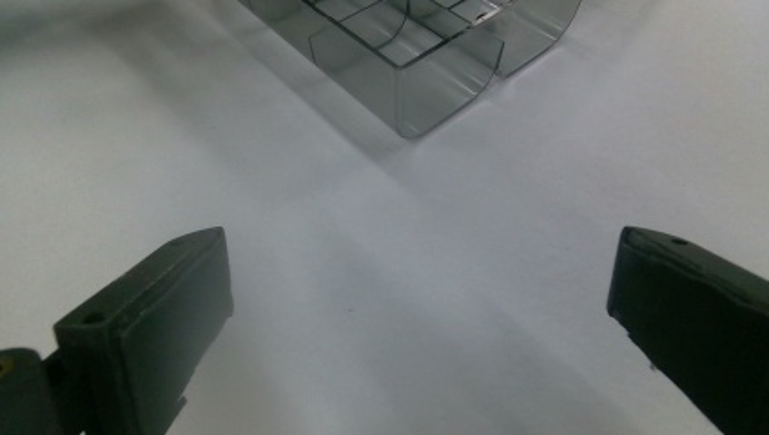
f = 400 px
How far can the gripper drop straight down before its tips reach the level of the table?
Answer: 1.4 in
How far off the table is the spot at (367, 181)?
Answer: 0.0 in
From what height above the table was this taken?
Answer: 5.3 in
